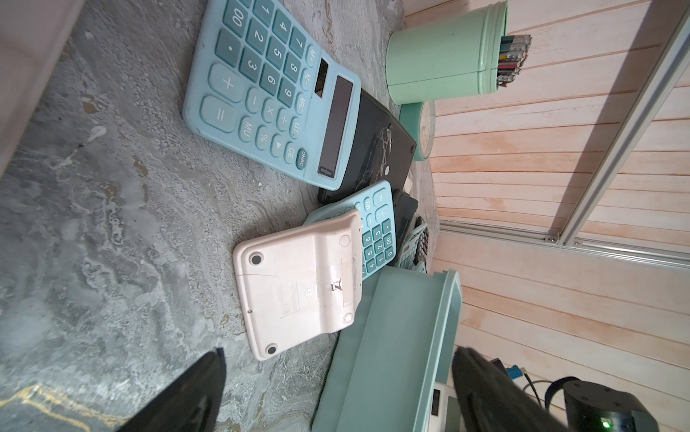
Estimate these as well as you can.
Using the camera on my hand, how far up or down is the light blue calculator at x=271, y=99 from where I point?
8.2 centimeters up in the tool frame.
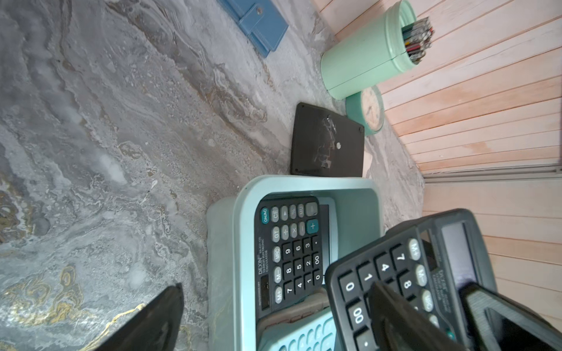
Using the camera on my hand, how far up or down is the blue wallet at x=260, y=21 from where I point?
15.7 centimeters up in the tool frame.
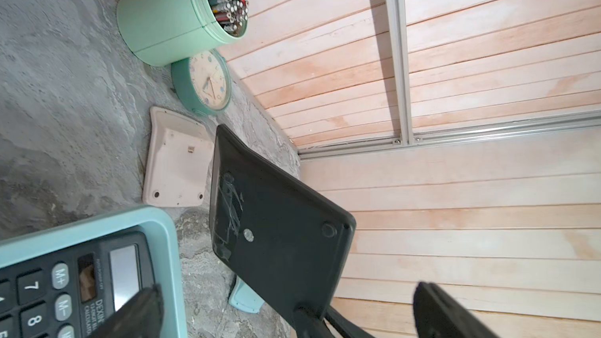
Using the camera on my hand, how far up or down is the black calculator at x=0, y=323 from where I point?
8.2 centimeters down in the tool frame.
